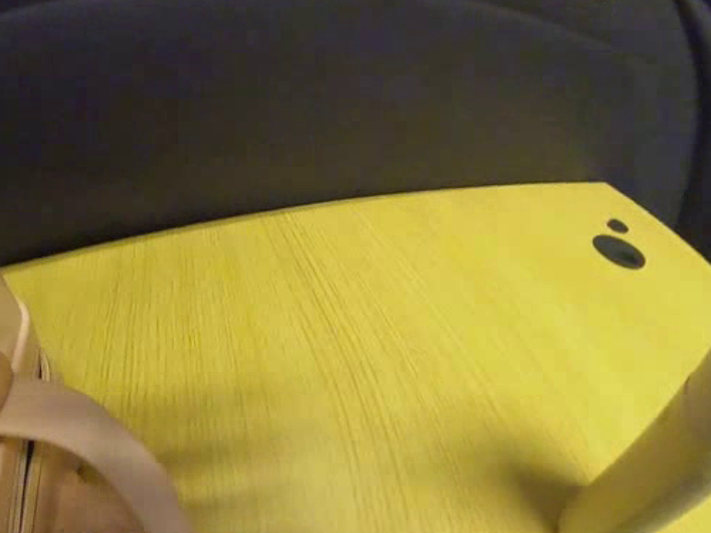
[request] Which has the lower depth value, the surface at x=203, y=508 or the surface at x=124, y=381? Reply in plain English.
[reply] Comparing the surface at x=203, y=508 and the surface at x=124, y=381, the smaller distance from the camera belongs to the surface at x=203, y=508.
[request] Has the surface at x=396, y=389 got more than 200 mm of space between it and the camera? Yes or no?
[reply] yes
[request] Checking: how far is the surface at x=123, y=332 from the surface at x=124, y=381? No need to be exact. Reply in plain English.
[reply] The surface at x=123, y=332 and the surface at x=124, y=381 are 47 mm apart.
